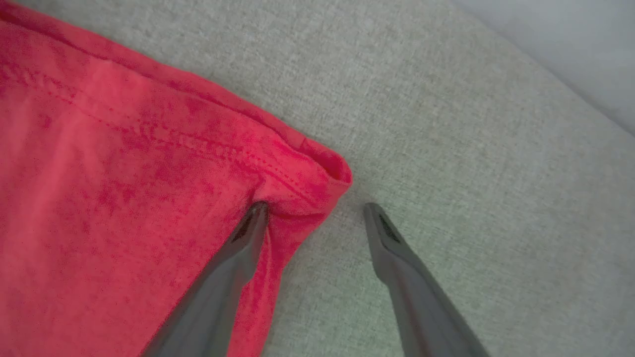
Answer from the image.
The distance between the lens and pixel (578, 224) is 13.7 cm.
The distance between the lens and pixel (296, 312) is 12.2 cm.
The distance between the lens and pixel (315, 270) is 12.2 cm.
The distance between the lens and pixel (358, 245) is 12.4 cm.
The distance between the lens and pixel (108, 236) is 9.3 cm.
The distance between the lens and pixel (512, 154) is 13.1 cm.
